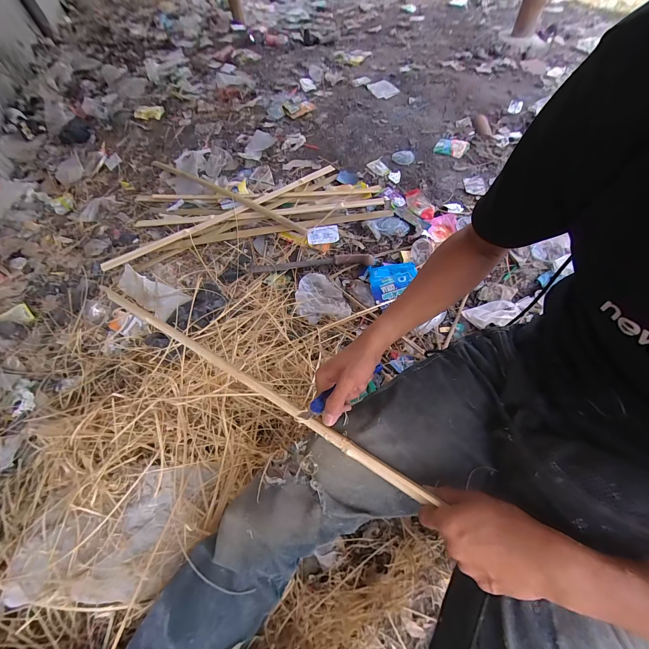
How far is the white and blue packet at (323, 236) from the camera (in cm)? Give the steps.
Endpoints: (306, 237), (338, 233)
Real size ≈ 11.3 cm
Size in the image = √((338 − 306)² + (237 − 233)²) = 32 px
Focal length ≈ 280 px
Distance = focal length × real size / size in the image = 280 × 11.3 / 32 = 98.9 cm
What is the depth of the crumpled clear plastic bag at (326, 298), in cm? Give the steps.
Endpoints: (295, 309), (351, 309)
Real size ≈ 16.8 cm
Size in the image = 351 − 295 = 56 px
Distance = focal length × real size / size in the image = 280 × 16.8 / 56 = 84.0 cm
